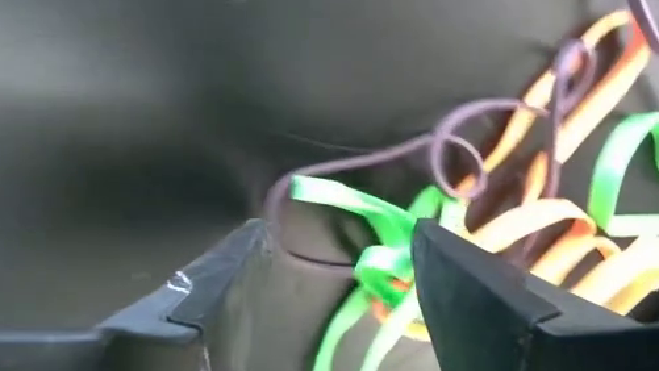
Checking the spot at pixel <479, 200> against the spot at pixel <109, 70>, the farther from the camera turns out to be the spot at pixel <479, 200>.
Seen from the camera, the spot at pixel <390, 74> lies at a depth of 0.12 m.
The distance of the spot at pixel <109, 70> from the spot at pixel <550, 75> is about 0.12 m.
The estimated depth of the spot at pixel <169, 263> from the camera is 0.12 m.
The range from the camera to the spot at pixel <550, 75> is 0.13 m.
From the look of it, the spot at pixel <379, 186> is 0.12 m from the camera.
